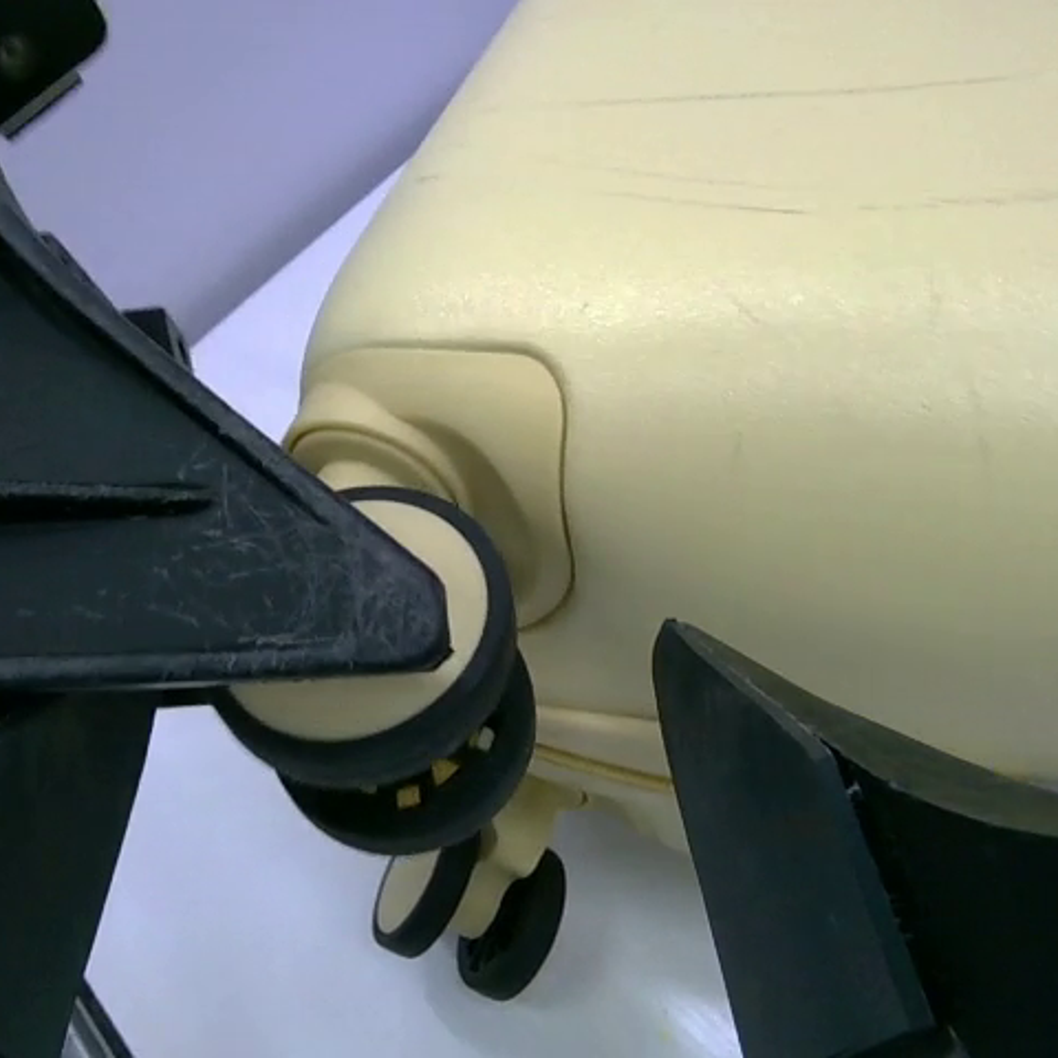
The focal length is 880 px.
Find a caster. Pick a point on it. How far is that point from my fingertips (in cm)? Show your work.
Where the fingertips would meet: at (403, 648), depth ≈ 14.9 cm
Caster: at (501, 959), depth ≈ 30.0 cm
Forward = object depth - fingertip depth = 30.0 - 14.9 = 15.1 cm
Right of the fingertips ≈ 2.8 cm
Down from the fingertips ≈ 12.8 cm
Straight-line distance = √(forward² + right² + down²) = √(15.1² + 2.8² + 12.8²) = 20.0 cm
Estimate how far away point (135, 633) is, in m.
0.109
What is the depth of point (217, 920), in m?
0.362
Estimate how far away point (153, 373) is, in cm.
11.4
